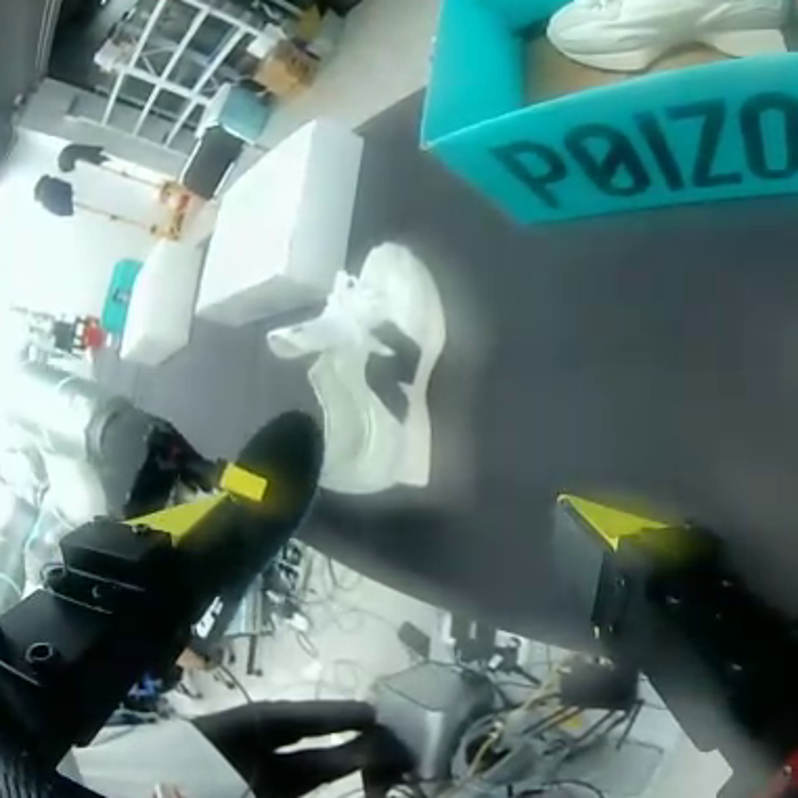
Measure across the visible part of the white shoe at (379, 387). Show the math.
Actual size ≈ 24.9 cm
Edges: (337, 274), (415, 484)
Size in pixels = √((415 - 337)² + (484 - 274)²) = 224 px
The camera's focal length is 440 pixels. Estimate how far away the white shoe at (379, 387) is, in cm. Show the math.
Distance from the camera = focal length × actual size / size in pixels = 440 × 24.9 / 224 = 48.9 cm
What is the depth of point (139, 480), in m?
0.36
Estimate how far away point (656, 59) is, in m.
0.34
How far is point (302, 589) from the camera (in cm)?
174.3
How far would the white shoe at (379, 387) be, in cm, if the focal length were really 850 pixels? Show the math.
Distance from the camera = focal length × actual size / size in pixels = 850 × 24.9 / 224 = 94.5 cm
